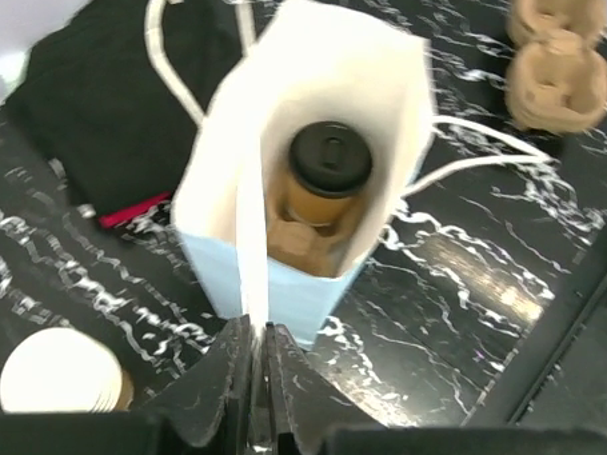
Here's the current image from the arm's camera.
Which has the larger depth value, the paper bag at (220, 174) or the takeout coffee cup at (330, 160)?
The takeout coffee cup.
Is point (556, 72) less than 300 mm out from the lens?
No.
What distance is point (555, 143) from the camera at (millimeters)?
682 mm.
how far point (471, 96) from point (556, 72)
In millimeters, please.
100 mm.
At what distance from the camera does point (471, 96) appear (millimeters)?
704 mm.
